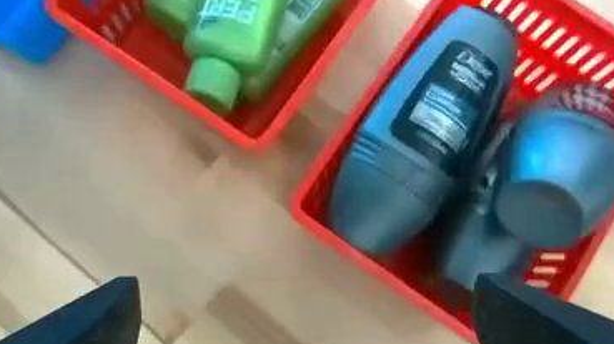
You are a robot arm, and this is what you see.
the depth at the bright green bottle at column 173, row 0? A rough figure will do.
About 26 centimeters from the camera.

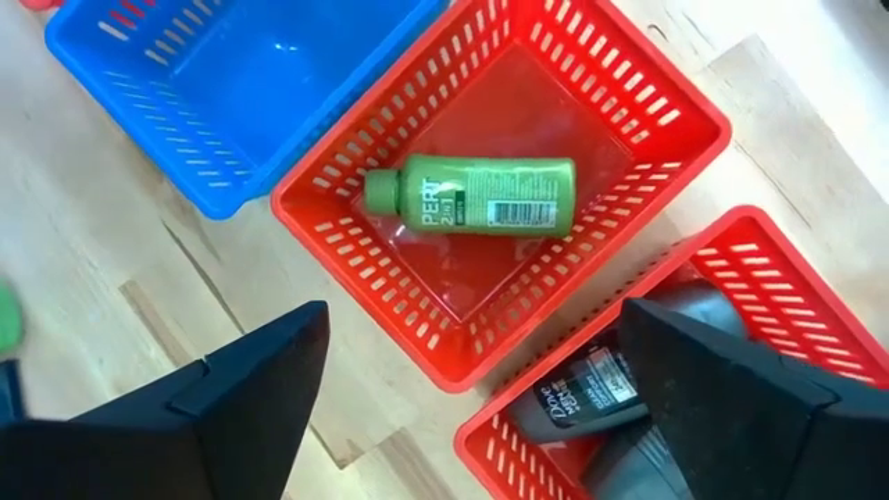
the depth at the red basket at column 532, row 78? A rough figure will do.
About 23 centimeters from the camera.

